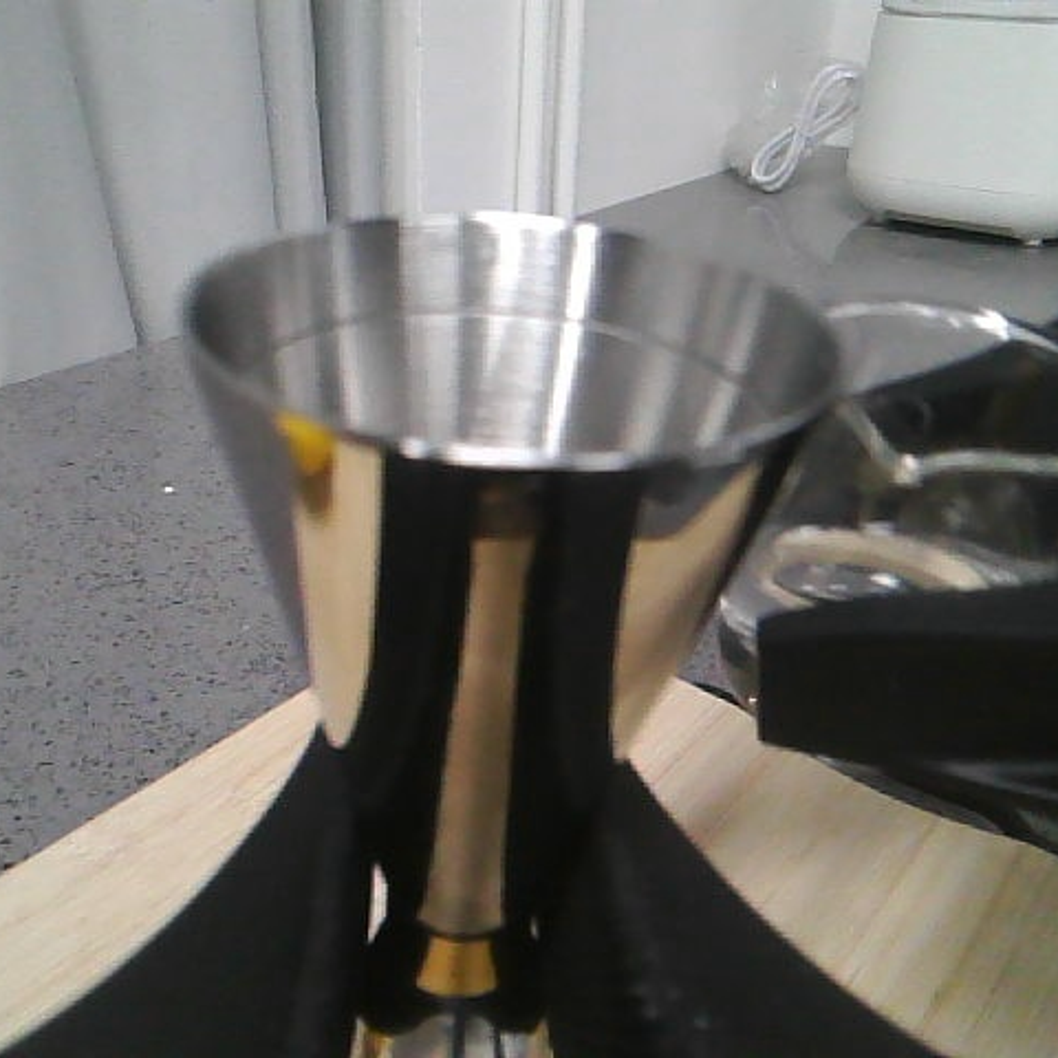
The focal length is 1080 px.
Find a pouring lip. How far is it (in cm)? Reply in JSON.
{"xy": [737, 446], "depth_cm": 6.2}
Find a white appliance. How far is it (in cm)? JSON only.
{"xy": [1006, 115], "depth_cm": 81.3}
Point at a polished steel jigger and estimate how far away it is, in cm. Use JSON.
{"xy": [505, 430], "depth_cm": 10.7}
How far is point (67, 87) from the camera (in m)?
0.561
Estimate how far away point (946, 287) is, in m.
0.754
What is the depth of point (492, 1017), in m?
0.088
